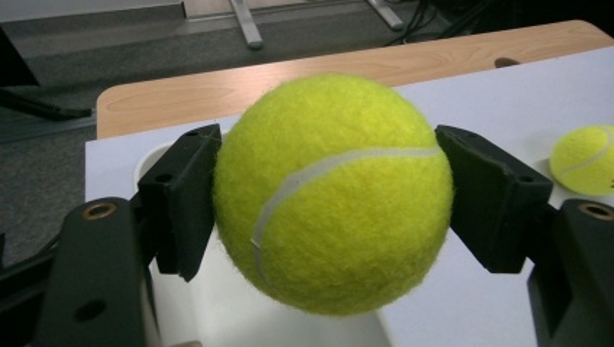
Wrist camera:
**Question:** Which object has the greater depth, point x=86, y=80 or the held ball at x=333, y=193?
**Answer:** point x=86, y=80

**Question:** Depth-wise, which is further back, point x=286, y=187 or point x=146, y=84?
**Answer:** point x=146, y=84

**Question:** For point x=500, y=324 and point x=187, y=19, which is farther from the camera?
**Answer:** point x=187, y=19

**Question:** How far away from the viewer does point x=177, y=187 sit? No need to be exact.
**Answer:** 0.07 meters

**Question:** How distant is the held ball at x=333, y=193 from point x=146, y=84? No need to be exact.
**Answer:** 0.37 meters

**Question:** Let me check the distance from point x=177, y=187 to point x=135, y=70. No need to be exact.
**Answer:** 1.52 meters

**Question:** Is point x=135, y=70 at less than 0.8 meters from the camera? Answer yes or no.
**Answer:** no

